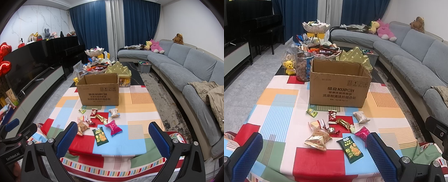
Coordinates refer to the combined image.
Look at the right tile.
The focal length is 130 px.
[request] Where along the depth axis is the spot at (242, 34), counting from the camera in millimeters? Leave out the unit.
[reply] 1368
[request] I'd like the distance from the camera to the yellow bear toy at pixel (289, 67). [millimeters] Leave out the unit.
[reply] 675
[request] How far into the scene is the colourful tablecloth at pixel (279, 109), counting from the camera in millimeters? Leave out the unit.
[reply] 470
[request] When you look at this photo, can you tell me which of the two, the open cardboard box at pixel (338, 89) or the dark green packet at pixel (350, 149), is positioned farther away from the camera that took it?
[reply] open cardboard box
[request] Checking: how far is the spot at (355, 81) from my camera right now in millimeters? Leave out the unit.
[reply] 464
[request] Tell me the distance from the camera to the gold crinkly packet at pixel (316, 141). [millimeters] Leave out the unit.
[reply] 349
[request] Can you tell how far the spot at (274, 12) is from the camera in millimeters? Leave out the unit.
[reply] 2263
